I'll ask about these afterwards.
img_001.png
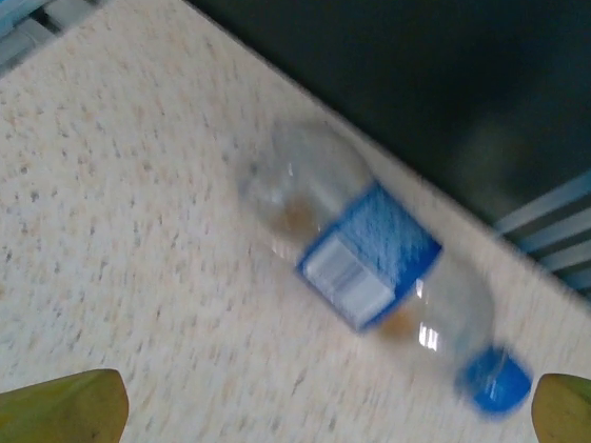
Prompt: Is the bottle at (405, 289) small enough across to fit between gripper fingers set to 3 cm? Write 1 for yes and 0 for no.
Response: 0

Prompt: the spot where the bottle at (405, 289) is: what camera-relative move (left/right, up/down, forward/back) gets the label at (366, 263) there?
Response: Right: 1.6 cm, down: 1.1 cm, back: 0.1 cm.

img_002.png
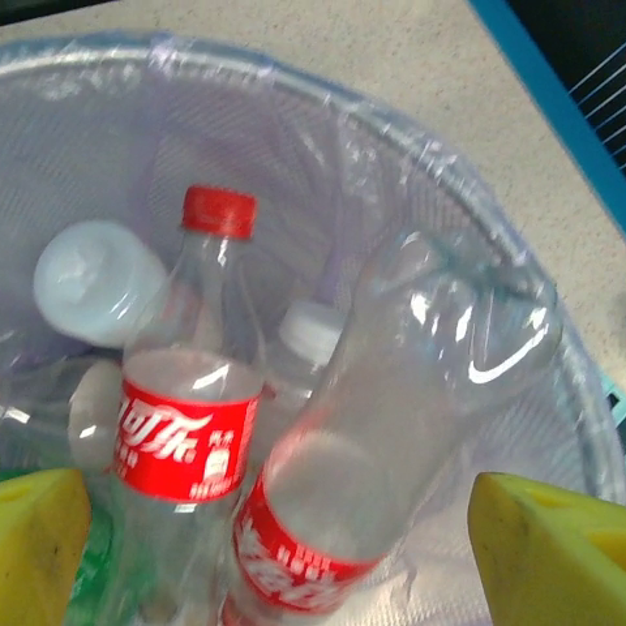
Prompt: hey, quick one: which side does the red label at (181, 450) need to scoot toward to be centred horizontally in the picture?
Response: Right.

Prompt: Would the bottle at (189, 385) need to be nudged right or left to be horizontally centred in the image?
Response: Right.

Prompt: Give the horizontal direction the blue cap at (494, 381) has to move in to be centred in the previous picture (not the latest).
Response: Left.

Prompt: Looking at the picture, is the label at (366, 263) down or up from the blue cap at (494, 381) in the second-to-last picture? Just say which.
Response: Up.

